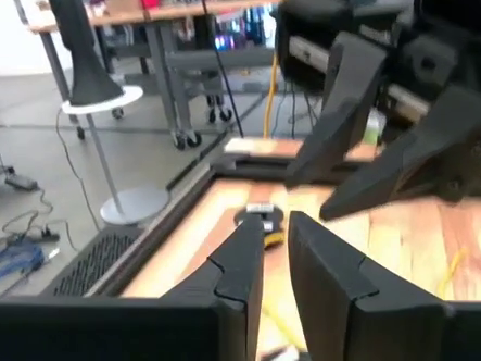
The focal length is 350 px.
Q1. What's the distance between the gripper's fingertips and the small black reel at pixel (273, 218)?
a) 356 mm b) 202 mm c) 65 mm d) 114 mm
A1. a)

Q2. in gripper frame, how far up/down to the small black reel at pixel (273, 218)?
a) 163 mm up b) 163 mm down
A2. b)

